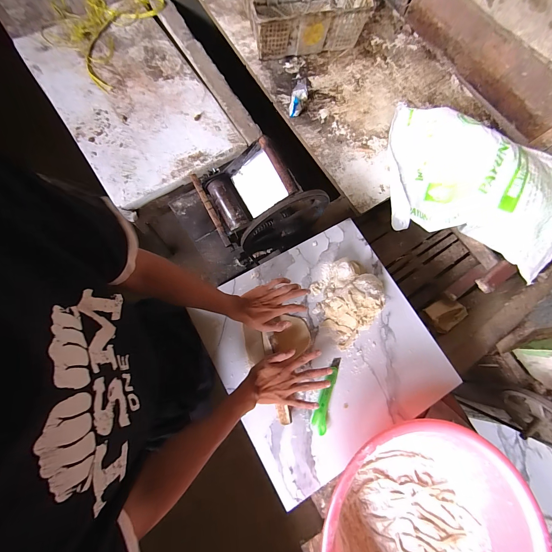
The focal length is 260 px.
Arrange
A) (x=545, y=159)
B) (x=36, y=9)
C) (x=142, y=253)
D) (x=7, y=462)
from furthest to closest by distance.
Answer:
1. (x=36, y=9)
2. (x=545, y=159)
3. (x=142, y=253)
4. (x=7, y=462)

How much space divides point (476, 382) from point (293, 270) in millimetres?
798

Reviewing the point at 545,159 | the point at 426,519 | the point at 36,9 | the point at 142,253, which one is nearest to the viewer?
the point at 142,253

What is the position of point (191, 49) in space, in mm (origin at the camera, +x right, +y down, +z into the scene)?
(-339, -907, 1070)

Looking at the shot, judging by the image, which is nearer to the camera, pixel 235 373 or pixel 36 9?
pixel 235 373

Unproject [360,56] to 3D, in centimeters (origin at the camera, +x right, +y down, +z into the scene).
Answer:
(35.7, -92.7, 112.0)

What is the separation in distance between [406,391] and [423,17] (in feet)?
4.96

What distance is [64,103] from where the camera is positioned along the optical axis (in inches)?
38.72

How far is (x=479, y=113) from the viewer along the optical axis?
3.617ft

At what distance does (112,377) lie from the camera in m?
0.30

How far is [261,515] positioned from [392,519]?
1416 mm

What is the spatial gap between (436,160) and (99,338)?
3.490ft

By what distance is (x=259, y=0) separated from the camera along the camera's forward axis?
1087mm

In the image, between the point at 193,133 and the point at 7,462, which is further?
the point at 193,133

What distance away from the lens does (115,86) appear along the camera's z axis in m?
1.01

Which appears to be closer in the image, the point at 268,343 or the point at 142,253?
the point at 142,253

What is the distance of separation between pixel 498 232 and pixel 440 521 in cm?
81.4

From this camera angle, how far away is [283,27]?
944 mm

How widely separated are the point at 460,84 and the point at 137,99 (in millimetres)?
1329

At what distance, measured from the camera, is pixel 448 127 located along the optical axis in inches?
33.98

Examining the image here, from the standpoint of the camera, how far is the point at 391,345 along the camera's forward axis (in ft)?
2.11

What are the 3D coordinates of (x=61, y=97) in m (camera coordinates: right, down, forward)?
(-0.798, -0.662, 0.994)

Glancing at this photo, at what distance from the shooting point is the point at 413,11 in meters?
1.15
